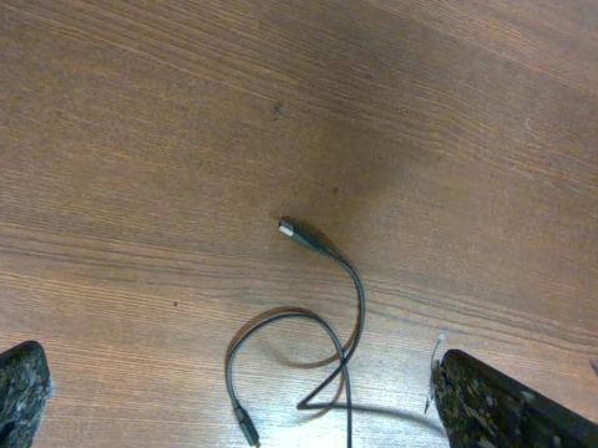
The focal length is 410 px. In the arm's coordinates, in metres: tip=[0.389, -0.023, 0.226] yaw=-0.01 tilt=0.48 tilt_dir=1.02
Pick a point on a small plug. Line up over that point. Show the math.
Small plug: pixel (246, 423)
Where the gripper would land: (173, 250)
Offset right in the image ≈ 0.064 m
Offset up in the image ≈ -0.155 m
Image right, in the arm's axes = (cos(yaw), sin(yaw)) = (cos(-0.01), sin(-0.01)) = (1.000, -0.010)
Image up, in the arm's axes = (-sin(yaw), cos(yaw)) = (0.010, 1.000)
Move = offset right × image right + offset up × image up = 0.064 × (1.000, -0.010) + (-0.155) × (0.010, 1.000) = (0.062, -0.156) m
New position = tip + move = (0.389, -0.023) + (0.062, -0.156) = (0.451, -0.179) m
Distance to move = √(0.062² + (-0.156)²) = 0.168 m
Lined up to begin with (within 0.02 m)? 0.168 ≥ 0.02, so no
